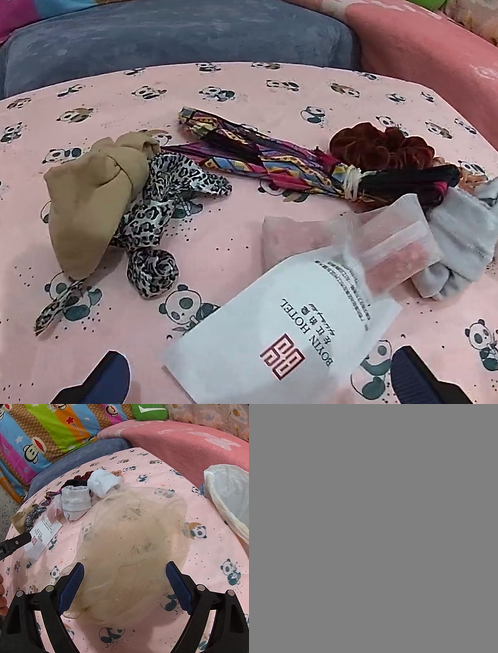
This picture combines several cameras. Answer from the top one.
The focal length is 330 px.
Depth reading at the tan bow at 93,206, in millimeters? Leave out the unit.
157
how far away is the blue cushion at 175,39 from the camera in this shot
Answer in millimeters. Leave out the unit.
500
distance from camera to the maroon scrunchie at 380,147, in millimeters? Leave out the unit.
232
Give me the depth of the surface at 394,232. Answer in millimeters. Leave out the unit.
155
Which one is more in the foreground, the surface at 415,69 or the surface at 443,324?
surface at 443,324
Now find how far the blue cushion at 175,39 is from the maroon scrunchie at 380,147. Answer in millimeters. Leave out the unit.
415
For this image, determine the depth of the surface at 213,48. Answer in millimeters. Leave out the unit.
535
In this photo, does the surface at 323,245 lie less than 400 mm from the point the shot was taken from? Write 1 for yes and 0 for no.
1
